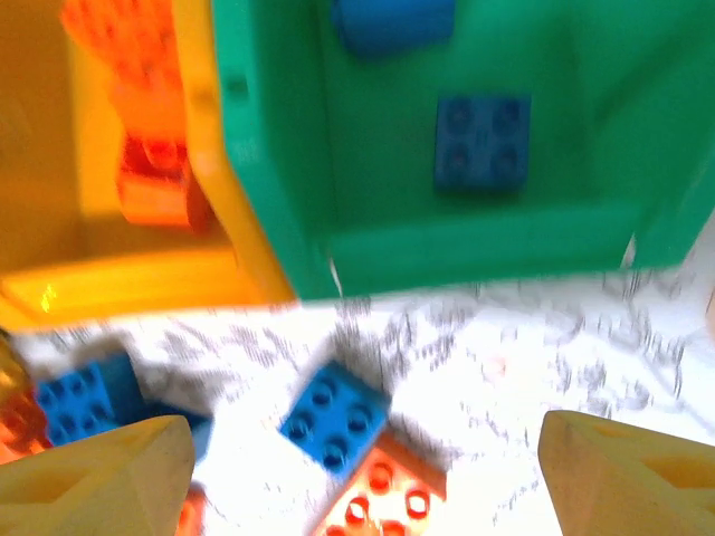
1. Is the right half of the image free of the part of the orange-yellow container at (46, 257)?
Yes
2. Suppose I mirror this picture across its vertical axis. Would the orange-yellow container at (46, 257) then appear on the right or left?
Right
